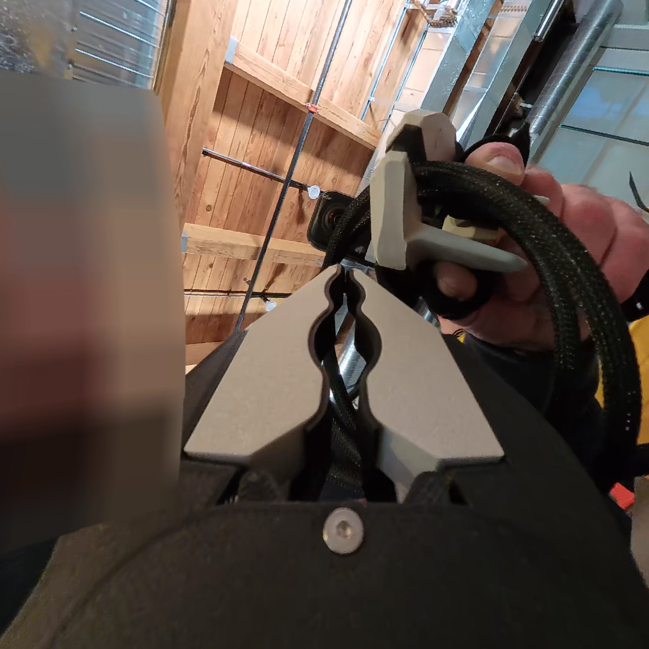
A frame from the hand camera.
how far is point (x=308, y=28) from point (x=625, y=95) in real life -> Straight line: 4.12m.
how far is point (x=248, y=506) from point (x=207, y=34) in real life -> Straight line: 2.26m.
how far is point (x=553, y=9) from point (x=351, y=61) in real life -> Straight line: 2.01m.
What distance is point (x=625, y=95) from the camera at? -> Somewhere near 3.72m.
